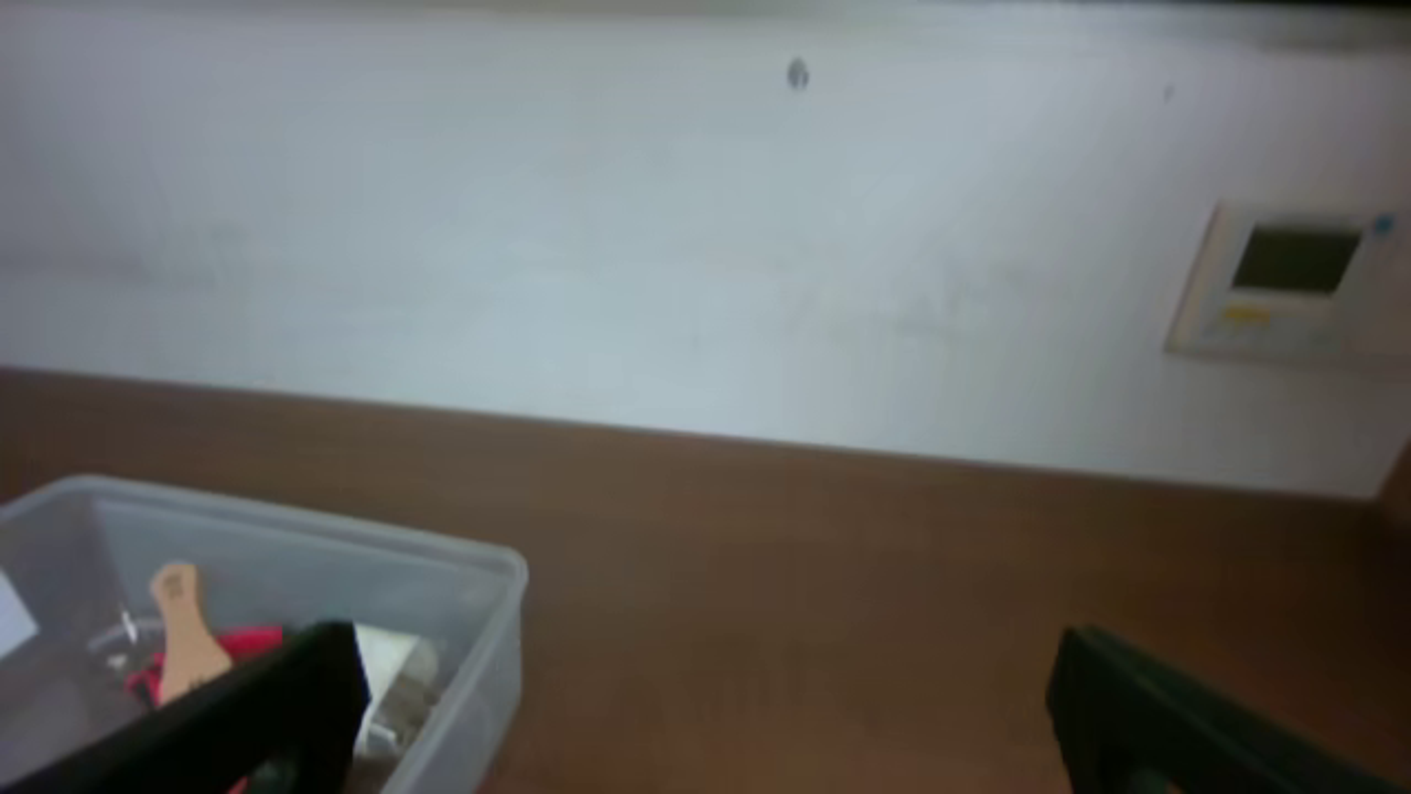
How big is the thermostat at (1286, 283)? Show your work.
Real span ~ 14.7 cm
Edges: (1192, 279), (1388, 288)
Span in pixels = sqrt((1388 - 1192)**2 + (288 - 279)**2) = 196 px
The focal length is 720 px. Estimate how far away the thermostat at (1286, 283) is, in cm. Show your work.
Distance from the camera = focal length * real span / span in pixels = 720 * 14.7 / 196 = 54.0 cm
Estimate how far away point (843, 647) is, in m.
0.478
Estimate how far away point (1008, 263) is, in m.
0.602
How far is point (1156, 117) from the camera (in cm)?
53.5
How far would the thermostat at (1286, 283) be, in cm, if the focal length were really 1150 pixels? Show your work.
Distance from the camera = focal length * real span / span in pixels = 1150 * 14.7 / 196 = 86.2 cm
